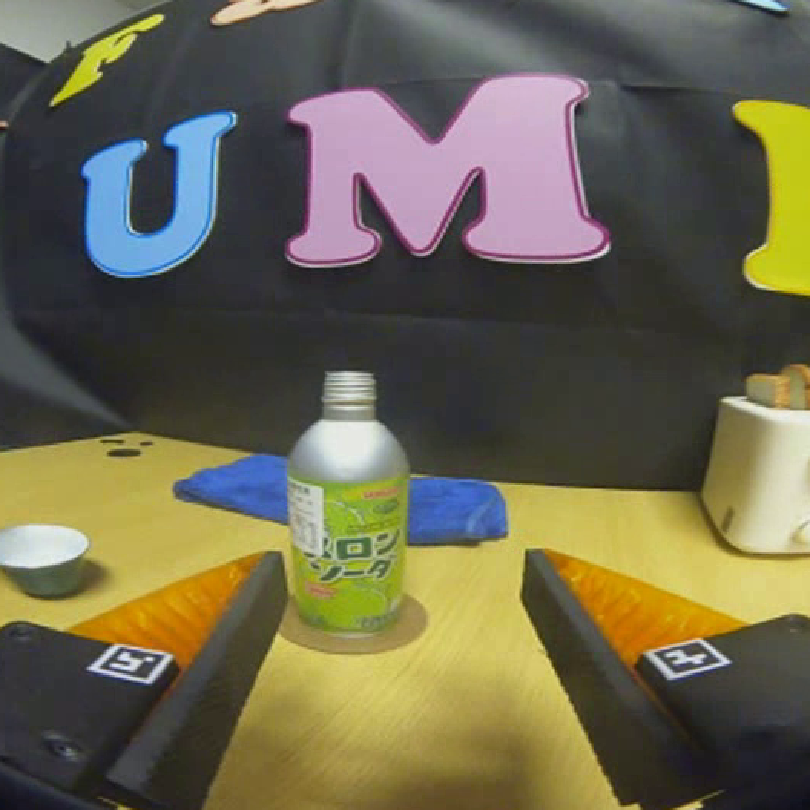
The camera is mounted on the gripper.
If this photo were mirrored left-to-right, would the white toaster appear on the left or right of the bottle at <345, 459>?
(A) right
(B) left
B
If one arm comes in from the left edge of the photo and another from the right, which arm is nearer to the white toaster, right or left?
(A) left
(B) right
B
